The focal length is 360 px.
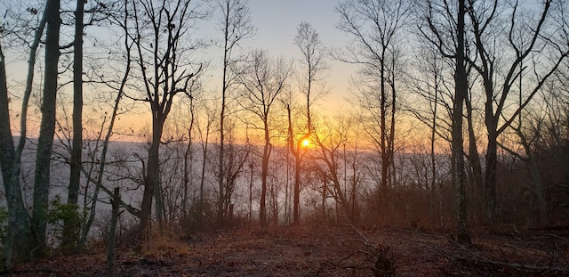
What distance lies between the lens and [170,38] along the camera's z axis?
12562mm

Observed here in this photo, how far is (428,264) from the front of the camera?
7.38m

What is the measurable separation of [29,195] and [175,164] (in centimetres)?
1799

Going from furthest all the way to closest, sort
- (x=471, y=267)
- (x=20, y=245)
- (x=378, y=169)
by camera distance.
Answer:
(x=378, y=169)
(x=20, y=245)
(x=471, y=267)

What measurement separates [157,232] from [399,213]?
16652mm

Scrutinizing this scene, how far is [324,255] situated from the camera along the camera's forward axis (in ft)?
28.9

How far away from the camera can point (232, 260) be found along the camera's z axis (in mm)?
8109

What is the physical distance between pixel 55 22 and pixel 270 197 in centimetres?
2521

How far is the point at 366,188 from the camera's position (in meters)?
28.2

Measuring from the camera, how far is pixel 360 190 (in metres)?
29.2

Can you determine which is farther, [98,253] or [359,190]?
[359,190]

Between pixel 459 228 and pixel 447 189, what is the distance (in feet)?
60.6

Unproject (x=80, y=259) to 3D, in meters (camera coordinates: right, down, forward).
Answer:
(-4.66, 2.76, 8.15)

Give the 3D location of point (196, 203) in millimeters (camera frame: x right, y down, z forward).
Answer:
(-5136, 3806, 20922)

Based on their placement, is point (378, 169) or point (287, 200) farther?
point (287, 200)

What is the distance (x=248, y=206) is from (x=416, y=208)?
43.4 feet

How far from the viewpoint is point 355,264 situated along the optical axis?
738 centimetres

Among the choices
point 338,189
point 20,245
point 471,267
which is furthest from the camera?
point 338,189

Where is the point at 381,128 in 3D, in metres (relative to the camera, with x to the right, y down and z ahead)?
(4.62, -0.46, 16.94)

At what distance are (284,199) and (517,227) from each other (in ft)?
81.8

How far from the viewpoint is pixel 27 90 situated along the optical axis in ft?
22.2

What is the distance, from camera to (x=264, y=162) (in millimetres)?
21500

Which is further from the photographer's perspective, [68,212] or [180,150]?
[180,150]
